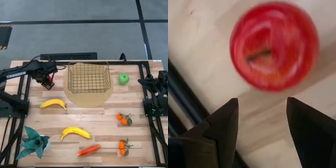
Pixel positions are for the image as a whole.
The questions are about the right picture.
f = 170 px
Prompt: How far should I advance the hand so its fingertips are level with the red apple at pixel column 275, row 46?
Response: 37 millimeters.

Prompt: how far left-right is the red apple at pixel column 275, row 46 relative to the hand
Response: Right 12 millimeters.

